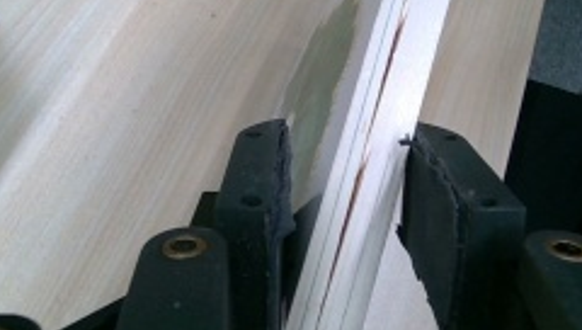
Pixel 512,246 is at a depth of 6.9 centimetres.
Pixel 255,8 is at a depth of 25.4 centimetres.
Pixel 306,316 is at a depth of 8.1 centimetres.
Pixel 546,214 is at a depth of 30.1 centimetres.
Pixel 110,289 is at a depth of 19.8 centimetres.
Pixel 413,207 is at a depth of 8.8 centimetres.
